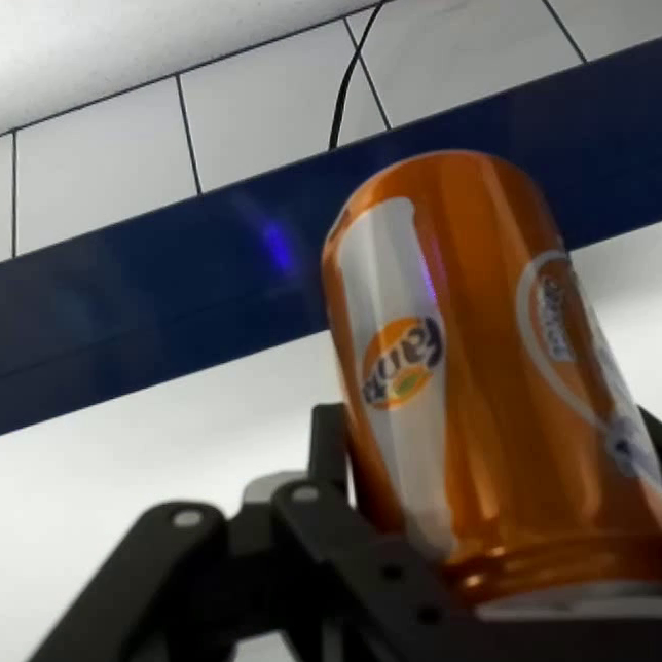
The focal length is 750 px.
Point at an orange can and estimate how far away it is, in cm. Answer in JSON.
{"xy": [506, 466], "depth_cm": 12.5}
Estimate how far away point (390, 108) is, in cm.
77.6
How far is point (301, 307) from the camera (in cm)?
23.0
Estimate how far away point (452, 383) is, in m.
0.136
